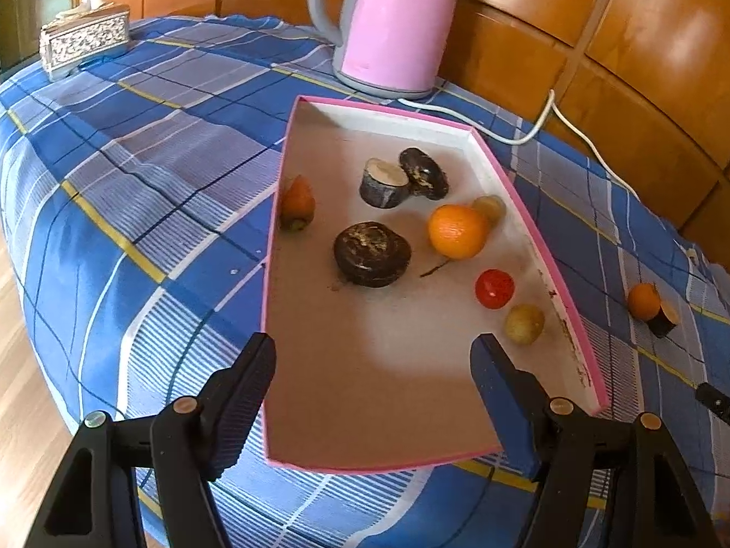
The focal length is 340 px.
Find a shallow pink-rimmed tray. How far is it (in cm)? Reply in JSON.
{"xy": [567, 305], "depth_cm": 19.4}
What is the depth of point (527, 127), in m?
0.469
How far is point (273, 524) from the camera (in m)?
0.127
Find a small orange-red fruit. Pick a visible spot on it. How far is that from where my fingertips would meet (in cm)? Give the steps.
Where the fingertips would meet: pixel (371, 334), depth ≈ 13.1 cm
Small orange-red fruit: pixel (299, 204), depth ≈ 20.5 cm
Ahead = object depth − fingertip depth = 20.5 − 13.1 = 7.4 cm
Right of the fingertips ≈ -4.5 cm
Down from the fingertips ≈ -6.1 cm
Straight-line distance = √(ahead² + right² + down²) = √(7.4² + (-4.5)² + (-6.1)²) = 10.6 cm
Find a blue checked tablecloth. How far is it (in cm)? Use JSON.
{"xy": [157, 173], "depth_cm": 22.0}
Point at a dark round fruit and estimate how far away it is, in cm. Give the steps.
Pixel: (372, 253)
Opposite edges: (338, 234), (401, 276)
Apparent size = √((401 − 338)² + (276 − 234)²) = 76 px
Actual size ≈ 4.4 cm
Distance = focal length × actual size / apparent size = 340 × 4.4 / 76 = 19.7 cm
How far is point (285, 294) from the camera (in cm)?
18.1
